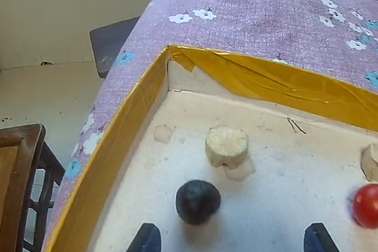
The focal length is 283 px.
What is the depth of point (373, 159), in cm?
18.5
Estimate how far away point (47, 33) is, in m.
1.175
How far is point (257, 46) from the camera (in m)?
0.281
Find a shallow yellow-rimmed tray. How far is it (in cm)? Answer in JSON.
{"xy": [125, 132], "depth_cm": 16.4}
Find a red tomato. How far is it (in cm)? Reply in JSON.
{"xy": [374, 206], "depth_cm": 15.6}
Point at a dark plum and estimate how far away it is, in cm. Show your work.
Pixel: (197, 201)
Edge pixels: (180, 217), (213, 185)
Span in pixels = √((213 − 180)² + (217 − 185)²) = 46 px
True span ≈ 2.6 cm
Depth = focal length × true span / span in pixels = 283 × 2.6 / 46 = 16.0 cm
